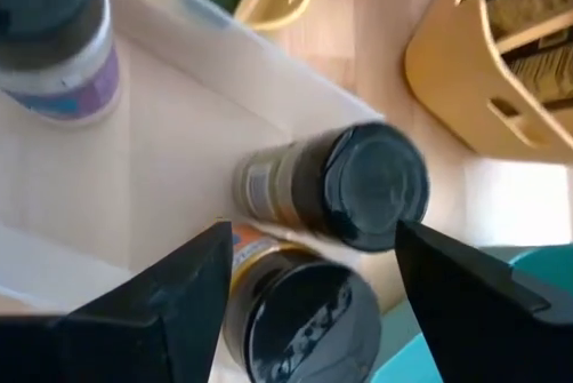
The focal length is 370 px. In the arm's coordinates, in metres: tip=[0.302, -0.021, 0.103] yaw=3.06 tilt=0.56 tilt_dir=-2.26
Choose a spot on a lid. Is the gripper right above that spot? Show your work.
Lid: pixel (314, 325)
Spot straight below the gripper: (277, 234)
Gap right in the picture ~ 0.001 m
Gap up in the picture ~ -0.024 m
Picture right, in the arm's axes = (cos(yaw), sin(yaw)) = (cos(3.06), sin(3.06)) = (-0.997, 0.082)
Picture up, in the arm's axes = (-sin(yaw), cos(yaw)) = (-0.082, -0.997)
Move = gap right * picture right + gap up * picture up = 0.001 * (-0.997, 0.082) + (-0.024) * (-0.082, -0.997) = (0.001, 0.024) m
Target = tip + move = (0.302, -0.021) + (0.001, 0.024) = (0.303, 0.003) m
Distance to move = sqrt(0.001**2 + 0.024**2) = 0.024 m
Lined up (within 0.02 m)? 0.024 >= 0.02, so no
